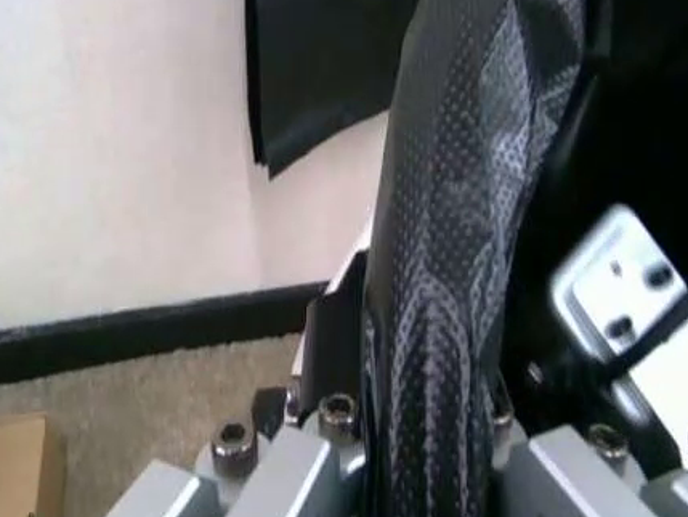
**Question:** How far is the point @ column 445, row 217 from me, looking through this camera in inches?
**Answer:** 3 inches

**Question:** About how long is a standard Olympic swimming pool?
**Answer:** A standard Olympic swimming pool is 50 metres long.

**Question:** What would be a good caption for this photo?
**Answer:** A black, dotted-texture item rises between the metal parts of a gripper, with a pale wall and carpet behind it.

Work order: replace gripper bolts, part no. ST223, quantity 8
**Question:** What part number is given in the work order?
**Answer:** ST223

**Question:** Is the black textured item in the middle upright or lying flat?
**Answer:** It is roughly upright, leaning a little to the right at the top.

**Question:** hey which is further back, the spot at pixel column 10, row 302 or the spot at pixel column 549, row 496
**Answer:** The spot at pixel column 10, row 302

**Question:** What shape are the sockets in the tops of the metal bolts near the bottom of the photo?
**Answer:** Hexagonal

